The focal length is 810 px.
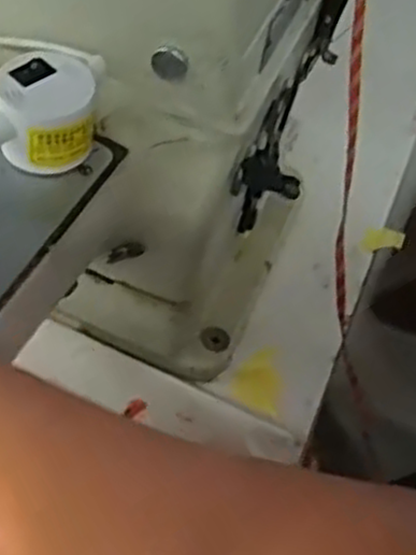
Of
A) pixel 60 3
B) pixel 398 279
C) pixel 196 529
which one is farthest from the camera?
pixel 398 279

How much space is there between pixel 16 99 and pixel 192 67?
0.07 m

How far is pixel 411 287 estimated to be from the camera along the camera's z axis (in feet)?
2.26

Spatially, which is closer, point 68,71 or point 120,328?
point 68,71

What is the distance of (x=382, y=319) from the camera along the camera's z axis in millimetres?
729

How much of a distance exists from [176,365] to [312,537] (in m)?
0.21

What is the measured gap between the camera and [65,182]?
299 millimetres

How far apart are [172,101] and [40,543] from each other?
19.7cm

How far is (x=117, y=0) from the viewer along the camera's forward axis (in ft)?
1.00

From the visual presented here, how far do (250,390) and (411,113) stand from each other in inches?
10.05

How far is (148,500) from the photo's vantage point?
0.655ft

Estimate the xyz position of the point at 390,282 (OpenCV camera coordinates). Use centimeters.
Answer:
(15.7, 0.3, 70.9)

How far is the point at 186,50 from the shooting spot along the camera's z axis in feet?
1.00

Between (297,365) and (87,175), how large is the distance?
199 millimetres

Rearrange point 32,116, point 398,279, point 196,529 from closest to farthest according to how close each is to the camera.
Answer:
point 196,529
point 32,116
point 398,279

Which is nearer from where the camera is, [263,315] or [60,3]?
[60,3]

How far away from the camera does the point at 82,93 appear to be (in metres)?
0.29

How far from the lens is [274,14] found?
32.6 centimetres

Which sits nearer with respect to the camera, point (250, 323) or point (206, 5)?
point (206, 5)

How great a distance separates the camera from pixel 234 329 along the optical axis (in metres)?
0.46

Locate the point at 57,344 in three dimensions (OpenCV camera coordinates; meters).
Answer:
(-0.078, 0.034, 0.418)

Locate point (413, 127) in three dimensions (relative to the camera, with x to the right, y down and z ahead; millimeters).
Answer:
(145, -106, 575)

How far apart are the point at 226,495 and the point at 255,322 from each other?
251mm
